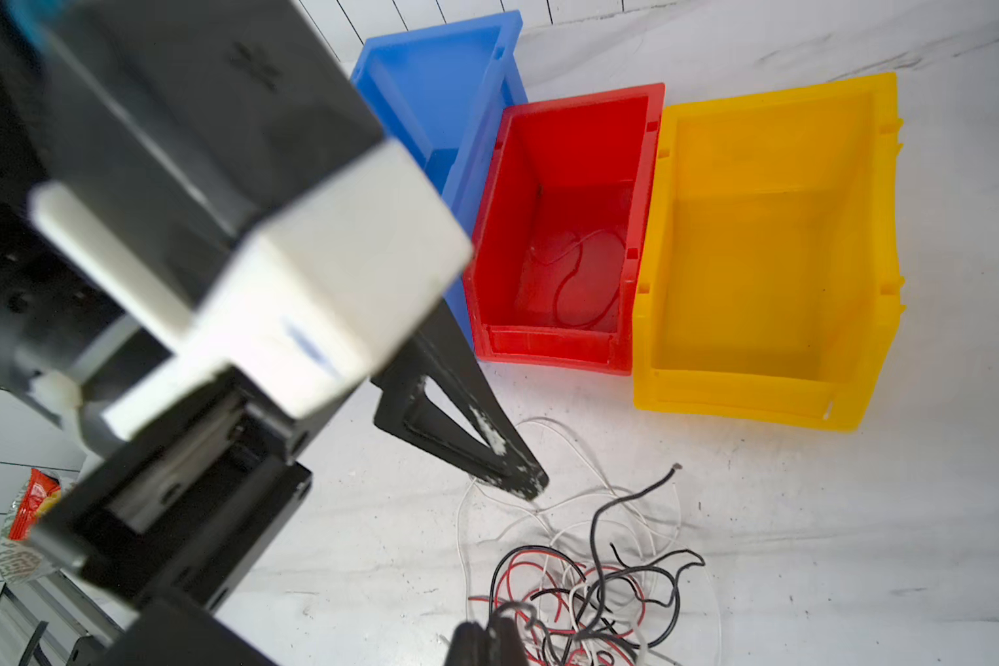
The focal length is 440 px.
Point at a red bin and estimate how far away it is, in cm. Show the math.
Position in the image: (552, 349)
Opposite edges: (479, 211), (646, 231)
Size in the image = sqrt((646 - 479)**2 + (231 - 211)**2) = 168 px
True size ~ 12.0 cm
Distance from the camera = focal length * true size / size in the image = 440 * 12.0 / 168 = 31.4 cm
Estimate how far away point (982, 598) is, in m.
0.228
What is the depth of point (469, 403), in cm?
14.4
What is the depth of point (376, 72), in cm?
39.5
